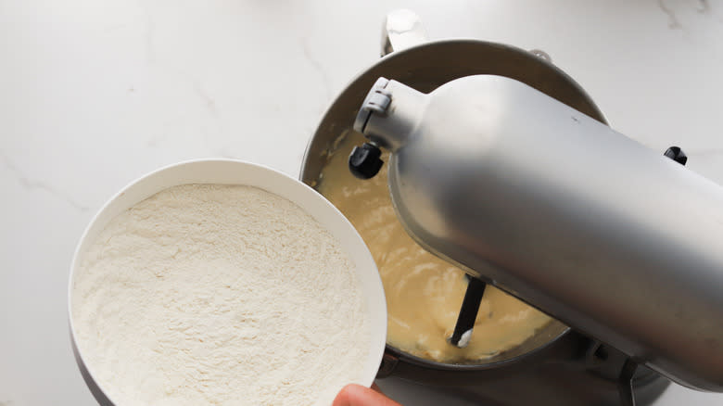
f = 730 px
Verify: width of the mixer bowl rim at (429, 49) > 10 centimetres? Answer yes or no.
Yes.
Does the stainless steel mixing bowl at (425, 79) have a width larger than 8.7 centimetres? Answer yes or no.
Yes.
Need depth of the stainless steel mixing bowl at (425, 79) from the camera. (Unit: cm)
57.3
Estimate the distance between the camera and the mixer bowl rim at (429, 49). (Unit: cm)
53.3
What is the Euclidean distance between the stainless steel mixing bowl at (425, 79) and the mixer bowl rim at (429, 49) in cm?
4.3
